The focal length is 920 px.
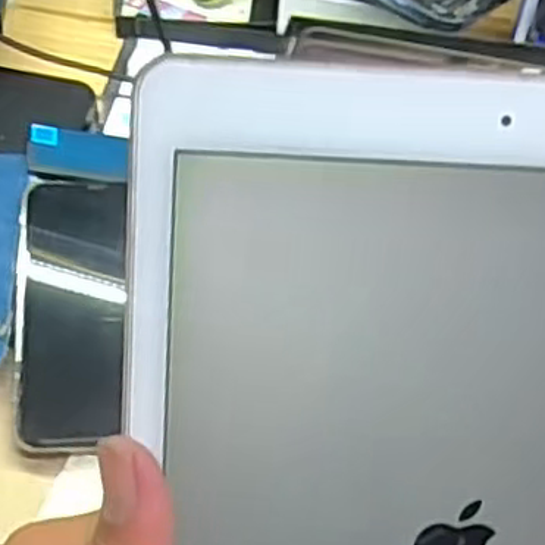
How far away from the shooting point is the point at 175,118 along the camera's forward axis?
0.21 m

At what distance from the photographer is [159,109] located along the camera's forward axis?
0.675 ft

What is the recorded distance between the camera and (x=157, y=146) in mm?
207

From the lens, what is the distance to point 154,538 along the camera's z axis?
8.12 inches

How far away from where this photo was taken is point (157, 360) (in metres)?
0.22

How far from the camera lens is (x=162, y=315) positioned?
0.21 meters

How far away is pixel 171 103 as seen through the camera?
0.677 ft

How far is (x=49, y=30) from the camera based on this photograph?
57.6cm

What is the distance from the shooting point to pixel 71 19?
1.917 ft

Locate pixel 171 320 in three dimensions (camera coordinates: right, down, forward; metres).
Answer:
(-0.024, 0.011, 0.215)
